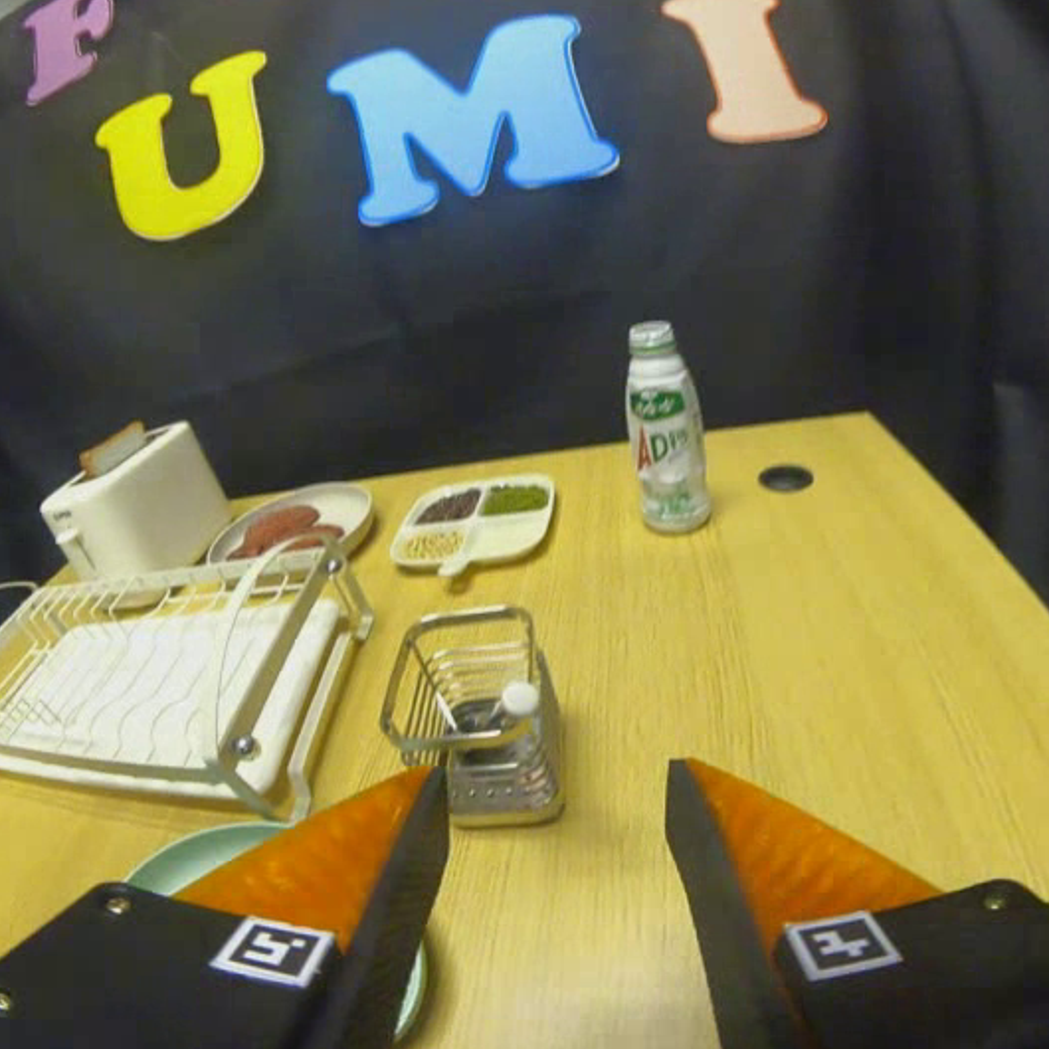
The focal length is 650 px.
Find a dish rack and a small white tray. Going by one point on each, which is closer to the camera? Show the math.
Dish rack: pixel (147, 687), depth ~ 45.3 cm
Small white tray: pixel (499, 539), depth ~ 58.5 cm
Depths: 45.3 < 58.5
Answer: dish rack
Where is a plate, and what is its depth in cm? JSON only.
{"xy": [183, 859], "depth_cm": 25.2}
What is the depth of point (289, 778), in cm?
34.7
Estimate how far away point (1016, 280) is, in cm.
60.9
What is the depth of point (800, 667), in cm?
38.0
